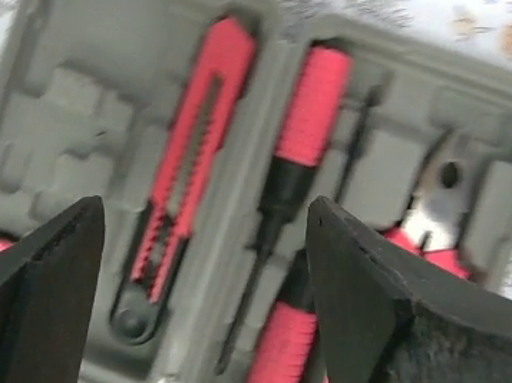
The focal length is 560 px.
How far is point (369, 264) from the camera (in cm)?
9.6
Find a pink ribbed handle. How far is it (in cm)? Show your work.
Location: (307, 124)
Opposite edges: (295, 161), (333, 50)
Span in pixels = sqrt((333 - 295)^2 + (161 - 50)^2) = 117 px
True span: about 5.2 cm
Depth = focal length * true span / span in pixels = 560 * 5.2 / 117 = 24.9 cm
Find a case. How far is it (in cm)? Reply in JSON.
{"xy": [68, 124], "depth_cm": 27.5}
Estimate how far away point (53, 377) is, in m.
0.105
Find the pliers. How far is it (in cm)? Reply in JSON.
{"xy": [428, 231], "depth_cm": 25.1}
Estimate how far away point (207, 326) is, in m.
0.258
